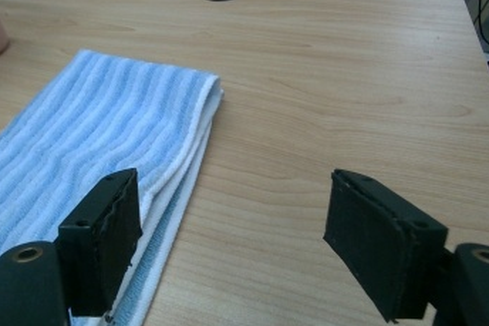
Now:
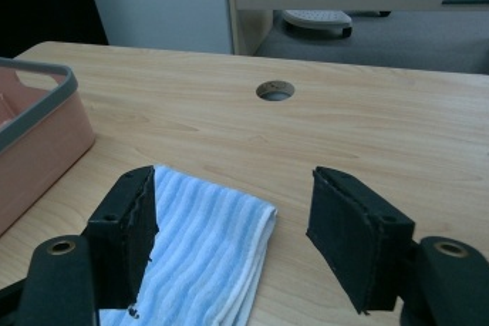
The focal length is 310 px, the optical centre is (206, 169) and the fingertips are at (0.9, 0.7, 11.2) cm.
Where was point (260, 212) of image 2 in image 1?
[202, 81]
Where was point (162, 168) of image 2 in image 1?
[87, 52]
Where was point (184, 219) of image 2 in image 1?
[114, 103]
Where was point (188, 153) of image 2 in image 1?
[122, 50]
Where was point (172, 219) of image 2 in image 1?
[100, 104]
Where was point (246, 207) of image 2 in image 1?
[186, 78]
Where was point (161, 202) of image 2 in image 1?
[86, 87]
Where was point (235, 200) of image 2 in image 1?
[173, 74]
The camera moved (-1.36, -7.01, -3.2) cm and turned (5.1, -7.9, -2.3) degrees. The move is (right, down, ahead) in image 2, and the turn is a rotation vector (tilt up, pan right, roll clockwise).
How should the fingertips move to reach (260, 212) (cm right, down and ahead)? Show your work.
Match in image 1: (202, 81)
Lens distortion: small
With the camera's turn undone = (202, 81) rotated by (-5.1, 7.9, 2.3) degrees = (248, 110)
Disparity in y = 110 - 212 = -102 px
Pixels from centre = 110 - 169 = -59 px
Depth = (focal length × move down - pixels from centre × move ahead) / disparity = (310 × (-7.01) - (-59) × (-3.2)) / (-102) = (-2173.1 - 188.8) / (-102) = -2361.9 / (-102) = 23.2 cm
Right of the camera = (x - centre x) × depth / focal length = (260 - 206) × 23.2 / 310 = 4.0 cm
Down from the camera = (y - centre y) × depth / focal length = (212 - 169) × 23.2 / 310 = 3.2 cm
Offset = (right, down, depth) - fingertips = (4.0, 3.2, 23.2) - (0.9, 0.7, 11.2) = (3.1, 2.5, 12.0) cm
Between the fingers? no
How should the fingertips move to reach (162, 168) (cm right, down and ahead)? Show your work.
Match in image 1: (87, 52)
Lens distortion: small
With the camera's turn undone = (87, 52) rotated by (-5.1, 7.9, 2.3) degrees = (140, 83)
Disparity in y = 83 - 168 = -85 px
Pixels from centre = 83 - 169 = -86 px
Depth = (focal length × move down - pixels from centre × move ahead) / disparity = (310 × (-7.01) - (-86) × (-3.2)) / (-85) = (-2173.1 - 275.2) / (-85) = -2448.3 / (-85) = 28.8 cm
Right of the camera = (x - centre x) × depth / focal length = (162 - 206) × 28.8 / 310 = -4.1 cm
Down from the camera = (y - centre y) × depth / focal length = (168 - 169) × 28.8 / 310 = -0.1 cm
Offset = (right, down, depth) - fingertips = (-4.1, -0.1, 28.8) - (0.9, 0.7, 11.2) = (-5.0, -0.8, 17.6) cm
Between the fingers? no
